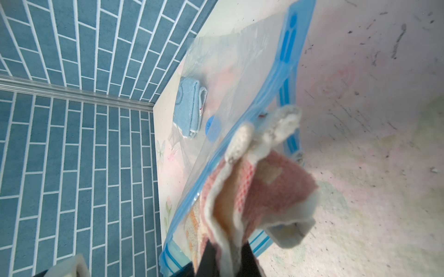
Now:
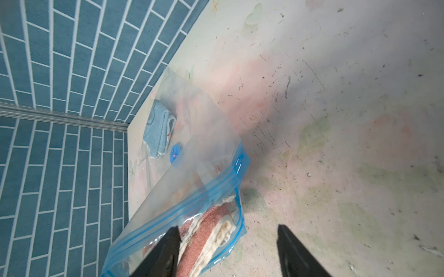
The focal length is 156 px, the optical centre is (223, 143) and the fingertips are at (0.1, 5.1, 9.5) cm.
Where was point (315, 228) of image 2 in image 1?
[440, 244]
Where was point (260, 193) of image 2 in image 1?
[337, 188]
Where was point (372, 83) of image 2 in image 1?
out of view
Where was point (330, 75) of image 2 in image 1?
out of view
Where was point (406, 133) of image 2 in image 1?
out of view
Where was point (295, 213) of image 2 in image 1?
[401, 220]
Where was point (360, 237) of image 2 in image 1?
out of view
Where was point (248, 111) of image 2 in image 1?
[319, 81]
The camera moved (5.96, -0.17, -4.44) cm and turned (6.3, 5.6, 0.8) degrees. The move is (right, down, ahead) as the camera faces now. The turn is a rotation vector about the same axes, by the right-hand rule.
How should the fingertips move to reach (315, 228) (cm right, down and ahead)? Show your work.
Match in image 1: (440, 244)
Lens distortion: small
With the camera's turn undone = (440, 244) rotated by (-6.3, -5.6, -0.8) degrees = (415, 253)
Disparity in x = 415 − 315 = 100 px
Pixels from centre = 415 − 223 = 192 px
Depth = (focal length × move right − pixels from centre × move ahead) ÷ disparity = (156 × 5.96 − 192 × (-4.44)) ÷ 100 = (929.76 − (-852.48)) ÷ 100 = 1782.24 ÷ 100 = 17.8 cm
Right of the camera ≈ 10.4 cm
Down from the camera ≈ 9.0 cm
Offset = (right, down, depth) − fingertips = (10.4, 9.0, 17.8) − (0.1, 5.1, 9.5) = (10.3, 3.9, 8.3) cm
Is that point where the fingertips would close? no
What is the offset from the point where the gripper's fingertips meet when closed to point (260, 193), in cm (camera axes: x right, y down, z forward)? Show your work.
Match in image 1: (337, 188)
Lens distortion: small
With the camera's turn undone = (337, 188) rotated by (-6.3, -5.6, -0.8) degrees = (319, 202)
Disparity in x = 319 − 260 = 59 px
Pixels from centre = 319 − 223 = 96 px
Depth = (focal length × move right − pixels from centre × move ahead) ÷ disparity = (156 × 5.96 − 96 × (-4.44)) ÷ 59 = (929.76 − (-426.24)) ÷ 59 = 1356 ÷ 59 = 23.0 cm
Right of the camera ≈ 5.4 cm
Down from the camera ≈ 6.9 cm
Offset = (right, down, depth) − fingertips = (5.4, 6.9, 23.0) − (0.1, 5.1, 9.5) = (5.3, 1.8, 13.5) cm
Is that point where the fingertips would close? no
